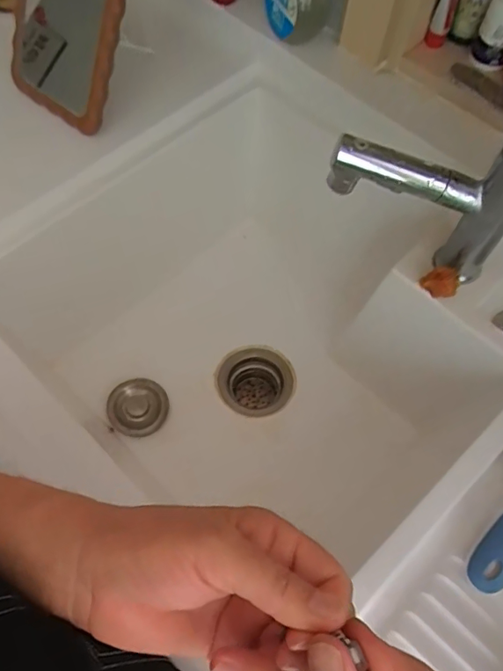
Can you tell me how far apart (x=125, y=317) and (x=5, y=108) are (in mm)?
363

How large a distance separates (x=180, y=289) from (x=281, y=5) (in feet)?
1.255

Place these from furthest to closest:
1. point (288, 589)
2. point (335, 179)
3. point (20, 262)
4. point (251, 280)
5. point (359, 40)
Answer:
point (251, 280) → point (359, 40) → point (20, 262) → point (335, 179) → point (288, 589)

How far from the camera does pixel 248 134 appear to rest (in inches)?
27.41

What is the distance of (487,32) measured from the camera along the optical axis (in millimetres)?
606

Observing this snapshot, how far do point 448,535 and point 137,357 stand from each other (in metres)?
0.519

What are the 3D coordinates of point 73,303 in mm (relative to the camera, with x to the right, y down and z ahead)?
(-244, -41, 680)

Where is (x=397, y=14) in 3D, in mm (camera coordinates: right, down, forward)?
(162, -354, 616)

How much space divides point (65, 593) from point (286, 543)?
10.0 centimetres

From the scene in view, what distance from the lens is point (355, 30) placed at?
25.66 inches

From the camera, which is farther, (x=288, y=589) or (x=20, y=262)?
(x=20, y=262)

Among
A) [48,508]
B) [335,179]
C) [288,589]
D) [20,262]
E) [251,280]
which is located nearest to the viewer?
[288,589]

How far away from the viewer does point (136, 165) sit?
2.067 feet

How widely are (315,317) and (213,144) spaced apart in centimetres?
29.6

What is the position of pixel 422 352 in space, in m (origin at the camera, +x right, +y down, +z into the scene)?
(0.216, 0.024, 0.645)

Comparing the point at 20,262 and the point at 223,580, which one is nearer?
the point at 223,580

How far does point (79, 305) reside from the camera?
0.689 m

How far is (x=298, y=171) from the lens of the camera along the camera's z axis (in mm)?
729

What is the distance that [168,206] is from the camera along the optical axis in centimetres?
70.2

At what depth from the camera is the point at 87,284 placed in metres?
0.690

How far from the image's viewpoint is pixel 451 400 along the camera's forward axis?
65.1cm

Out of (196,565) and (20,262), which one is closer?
(196,565)

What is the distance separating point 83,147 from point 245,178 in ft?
0.717
